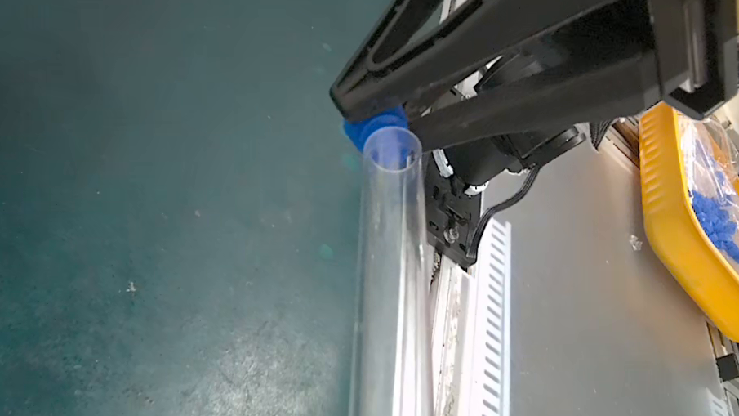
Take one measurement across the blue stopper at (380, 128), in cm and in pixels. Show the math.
Physical span ≈ 1.7 cm
Edge pixels: (348, 137), (407, 121)
Span in pixels = √((407 - 348)² + (137 - 121)²) = 61 px
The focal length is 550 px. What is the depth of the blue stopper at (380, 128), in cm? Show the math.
Depth = focal length × physical span / span in pixels = 550 × 1.7 / 61 = 15.3 cm
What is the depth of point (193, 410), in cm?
28.8
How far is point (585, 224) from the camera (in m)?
0.656
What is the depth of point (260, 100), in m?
0.424
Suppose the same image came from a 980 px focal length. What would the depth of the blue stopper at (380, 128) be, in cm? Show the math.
Depth = focal length × physical span / span in pixels = 980 × 1.7 / 61 = 27.3 cm
